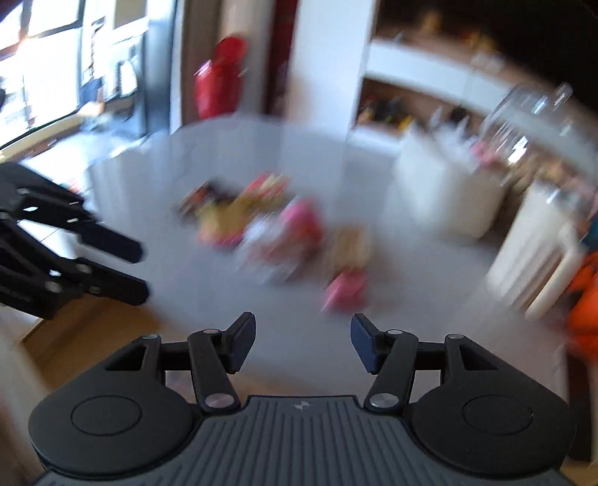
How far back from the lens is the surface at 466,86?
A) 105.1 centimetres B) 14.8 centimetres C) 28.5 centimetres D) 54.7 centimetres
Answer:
A
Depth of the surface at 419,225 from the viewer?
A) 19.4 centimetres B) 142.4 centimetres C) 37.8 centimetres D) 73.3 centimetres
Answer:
C
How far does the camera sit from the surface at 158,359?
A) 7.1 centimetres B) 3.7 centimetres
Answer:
A
